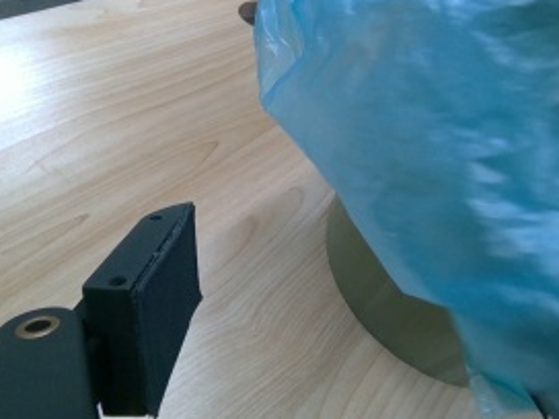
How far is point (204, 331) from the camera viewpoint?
0.224 meters

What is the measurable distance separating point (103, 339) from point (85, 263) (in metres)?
0.179

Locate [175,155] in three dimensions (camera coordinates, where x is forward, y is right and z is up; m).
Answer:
(0.290, -0.067, 0.035)

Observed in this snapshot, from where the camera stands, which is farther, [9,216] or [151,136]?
[151,136]

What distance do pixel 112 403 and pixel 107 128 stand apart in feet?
0.822

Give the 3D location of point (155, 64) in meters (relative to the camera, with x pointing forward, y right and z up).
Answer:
(0.341, -0.094, 0.110)

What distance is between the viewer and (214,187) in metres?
0.281

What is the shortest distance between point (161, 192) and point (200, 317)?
0.273 ft

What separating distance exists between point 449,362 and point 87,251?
19.4cm

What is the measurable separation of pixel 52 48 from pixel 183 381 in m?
0.260

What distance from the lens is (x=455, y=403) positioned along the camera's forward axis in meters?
0.229

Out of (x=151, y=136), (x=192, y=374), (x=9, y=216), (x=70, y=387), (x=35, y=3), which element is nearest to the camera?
(x=70, y=387)

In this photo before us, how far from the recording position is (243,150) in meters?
0.305

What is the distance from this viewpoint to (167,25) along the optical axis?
0.375m

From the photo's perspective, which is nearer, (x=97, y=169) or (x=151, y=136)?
(x=97, y=169)

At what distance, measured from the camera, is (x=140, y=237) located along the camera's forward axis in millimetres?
85

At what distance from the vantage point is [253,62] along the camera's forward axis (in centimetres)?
36.9

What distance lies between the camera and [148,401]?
72 mm

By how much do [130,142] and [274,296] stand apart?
13.7 centimetres

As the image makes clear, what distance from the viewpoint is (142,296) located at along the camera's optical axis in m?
0.070

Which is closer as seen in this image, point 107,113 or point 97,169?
point 97,169

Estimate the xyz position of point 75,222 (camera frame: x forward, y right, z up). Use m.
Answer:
(0.245, -0.111, -0.007)

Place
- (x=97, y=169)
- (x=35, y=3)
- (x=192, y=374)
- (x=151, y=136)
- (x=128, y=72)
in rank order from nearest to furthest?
(x=192, y=374) → (x=97, y=169) → (x=151, y=136) → (x=128, y=72) → (x=35, y=3)
